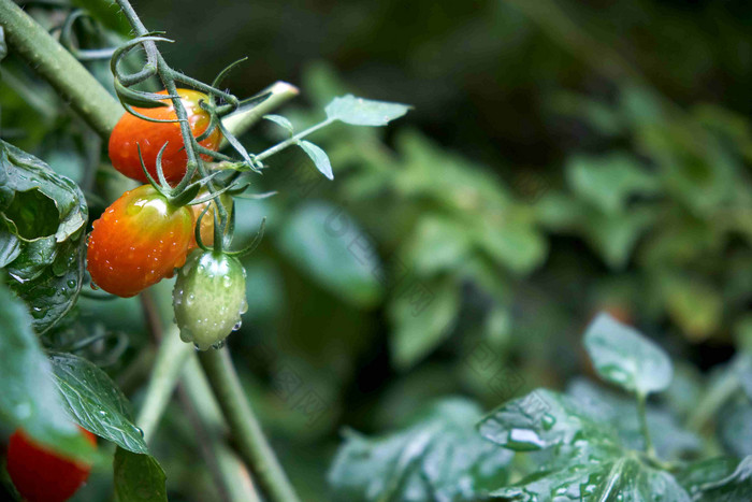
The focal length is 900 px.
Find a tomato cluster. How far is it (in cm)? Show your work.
Pixel: (167, 227)
Edge pixels: (136, 109), (199, 347)
Apparent size = sqrt((199 - 136)^2 + (347 - 109)^2) = 246 px
Real size ≈ 8.1 cm
Distance from the camera = focal length * real size / apparent size = 900 * 8.1 / 246 = 29.6 cm
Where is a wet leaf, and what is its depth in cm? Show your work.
Pixel: (97, 401)
Edge pixels: (54, 354), (142, 453)
Apparent size = sqrt((142 - 54)^2 + (453 - 354)^2) = 132 px
Real size ≈ 4.4 cm
Distance from the camera = focal length * real size / apparent size = 900 * 4.4 / 132 = 30.0 cm
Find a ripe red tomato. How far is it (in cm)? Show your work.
Pixel: (158, 139)
Edge pixels: (112, 161), (208, 115)
Apparent size = sqrt((208 - 112)^2 + (161 - 115)^2) = 106 px
Real size ≈ 3.6 cm
Distance from the camera = focal length * real size / apparent size = 900 * 3.6 / 106 = 30.6 cm
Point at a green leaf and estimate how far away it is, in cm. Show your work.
Pixel: (544, 424)
Edge pixels: (480, 420), (615, 431)
Apparent size = sqrt((615 - 480)^2 + (431 - 420)^2) = 135 px
Real size ≈ 5.6 cm
Distance from the camera = focal length * real size / apparent size = 900 * 5.6 / 135 = 37.3 cm
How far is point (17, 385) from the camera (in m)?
0.23
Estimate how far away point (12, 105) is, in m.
0.51
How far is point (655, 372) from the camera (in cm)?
44.3
